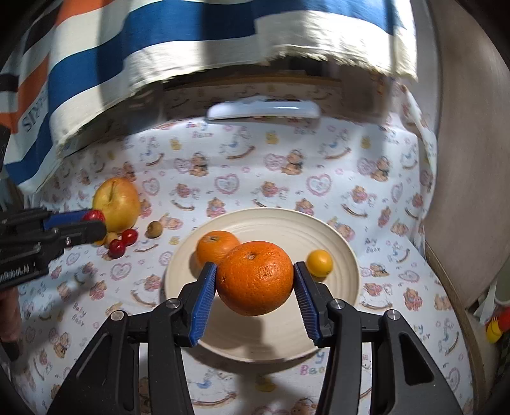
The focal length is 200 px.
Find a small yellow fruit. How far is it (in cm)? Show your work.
Location: (319, 262)
Edges: (319, 249), (319, 277)
Size in pixels = 277 - 249 = 28 px
Actual size ~ 2.8 cm
Depth = focal length * actual size / size in pixels = 200 * 2.8 / 28 = 20.0 cm
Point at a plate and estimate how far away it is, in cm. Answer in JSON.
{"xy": [287, 227], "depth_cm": 25.1}
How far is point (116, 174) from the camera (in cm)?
27.5
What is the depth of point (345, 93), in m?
0.228
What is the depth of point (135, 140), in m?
0.239
